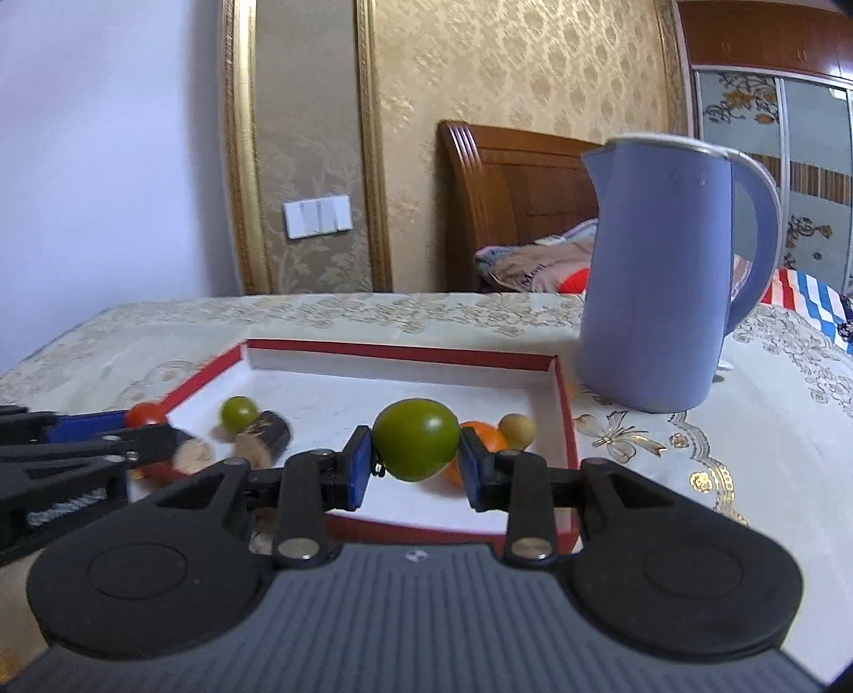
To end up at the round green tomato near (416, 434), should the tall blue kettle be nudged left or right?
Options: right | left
left
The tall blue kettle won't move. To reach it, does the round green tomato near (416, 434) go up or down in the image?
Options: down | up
up
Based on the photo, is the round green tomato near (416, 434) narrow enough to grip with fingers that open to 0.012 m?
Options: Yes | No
No
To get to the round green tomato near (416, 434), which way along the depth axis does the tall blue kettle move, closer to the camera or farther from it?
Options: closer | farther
closer
